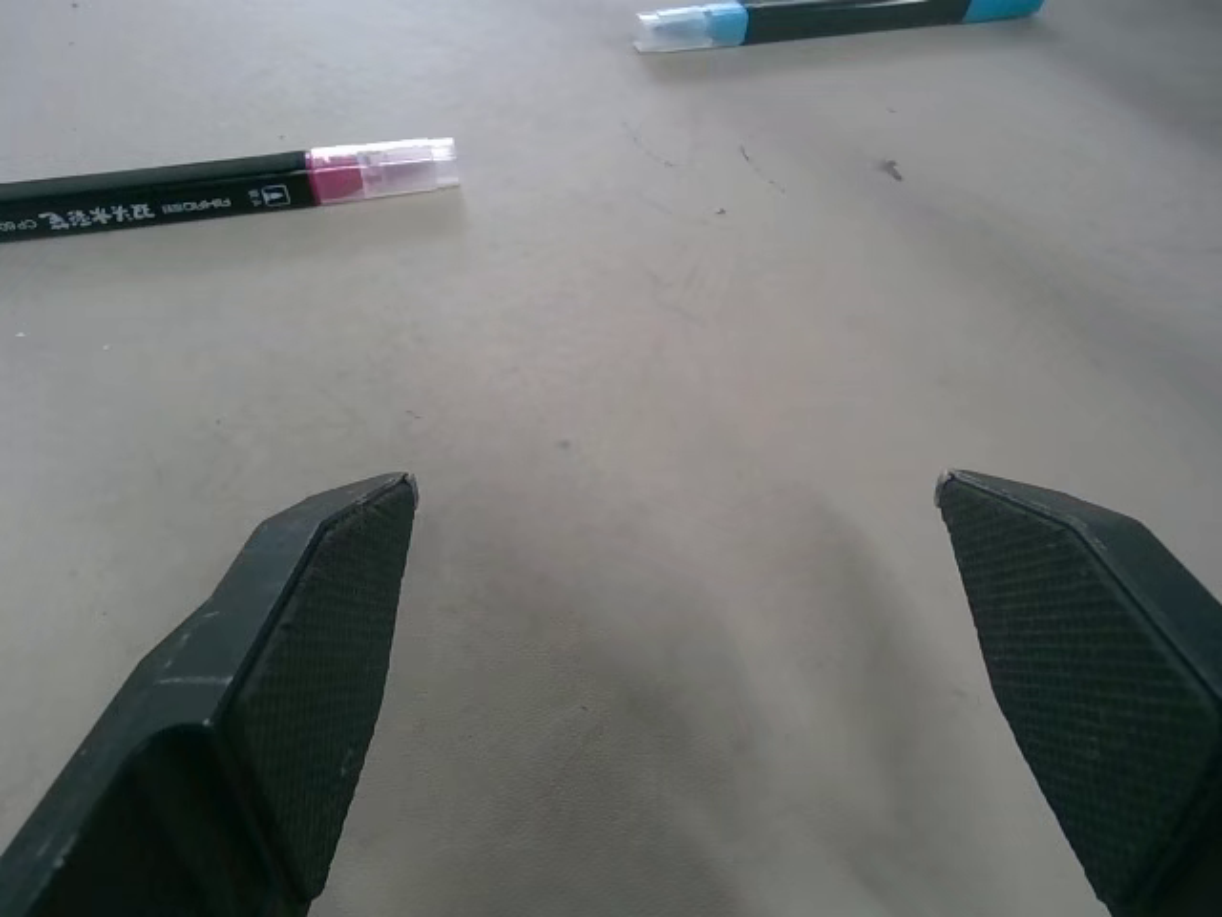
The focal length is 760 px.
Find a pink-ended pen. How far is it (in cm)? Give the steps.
Position in the image: (316, 176)
Edge pixels: (224, 160), (230, 215)
Apparent size = sqrt((230 - 224)^2 + (215 - 160)^2) = 55 px
True size ≈ 1.1 cm
Depth = focal length * true size / apparent size = 760 * 1.1 / 55 = 15.2 cm
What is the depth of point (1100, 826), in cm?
6.7
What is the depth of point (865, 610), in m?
0.117
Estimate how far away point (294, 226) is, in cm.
15.4
